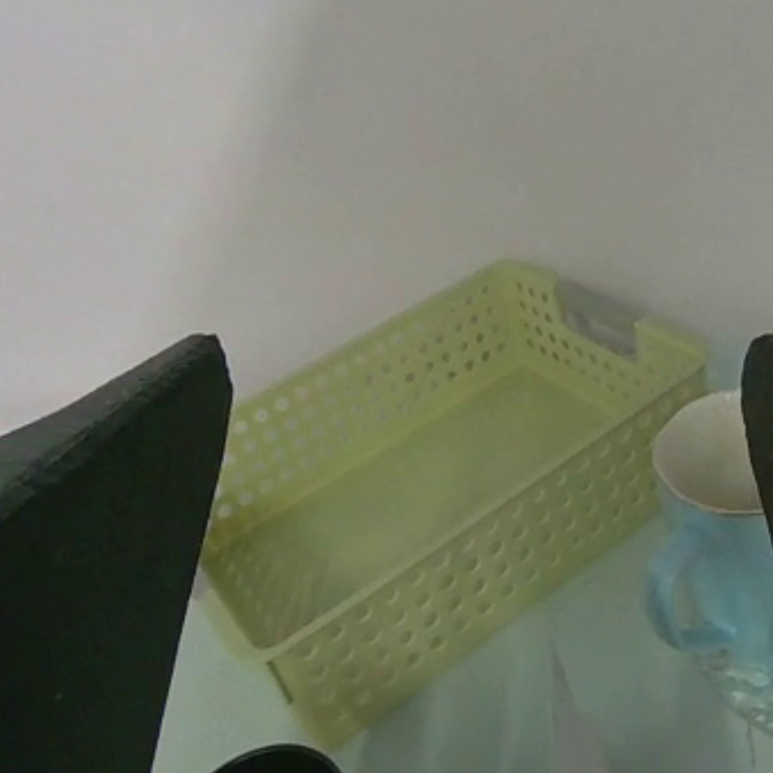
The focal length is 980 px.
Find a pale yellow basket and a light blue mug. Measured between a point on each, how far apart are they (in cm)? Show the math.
Pale yellow basket: at (438, 461), depth ≈ 64.5 cm
Light blue mug: at (714, 603), depth ≈ 41.5 cm
Difference in the image plane ≈ 12.8 cm
Depth difference = 64.5 − 41.5 = 23.0 cm
Straight-line distance = √(difference in the image plane² + depth difference²) = √(12.8² + 23.0²) = 26.3 cm
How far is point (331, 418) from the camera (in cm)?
65.0
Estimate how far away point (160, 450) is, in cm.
12.0
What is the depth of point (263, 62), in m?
0.668
